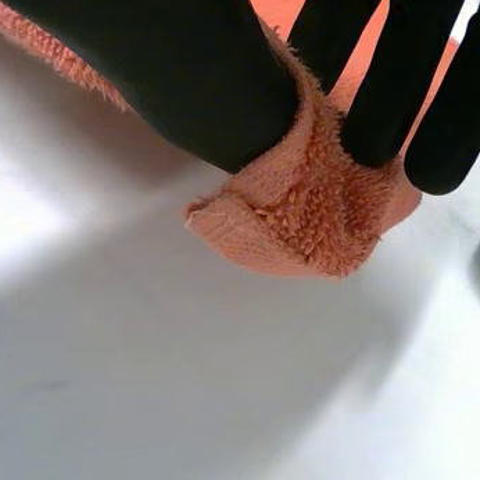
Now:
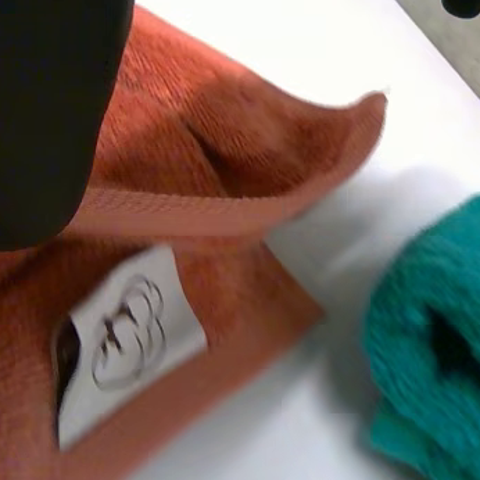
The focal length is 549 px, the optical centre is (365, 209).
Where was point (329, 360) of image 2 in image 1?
out of view
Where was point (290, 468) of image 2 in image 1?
[470, 328]
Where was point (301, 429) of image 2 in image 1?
[472, 306]
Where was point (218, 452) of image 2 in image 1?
[426, 313]
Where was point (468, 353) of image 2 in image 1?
out of view
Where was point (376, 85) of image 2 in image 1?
hidden
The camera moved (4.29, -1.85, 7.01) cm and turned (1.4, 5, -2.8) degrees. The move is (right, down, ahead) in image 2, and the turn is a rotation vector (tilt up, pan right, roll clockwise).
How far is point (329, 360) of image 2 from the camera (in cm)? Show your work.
In image 1: out of view, so can't triangulate
Depth ≈ 19.5 cm
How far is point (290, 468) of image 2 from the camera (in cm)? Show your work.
In image 1: (470, 328)
Lens distortion: small
Without the rotation = (470, 328) rotated by (-1.4, -5, 2.8) degrees = (415, 344)
Shift in x = 415 - 290 = 125 px
Pixels from centre = 415 - 365 = 50 px
Depth = (focal length × move right - pixels from centre × move ahead) / shift = (549 × 4.29 - 50 × 7.01) / 125 = (2355.21 - 350.5) / 125 = 2004.71 / 125 = 16.0 cm
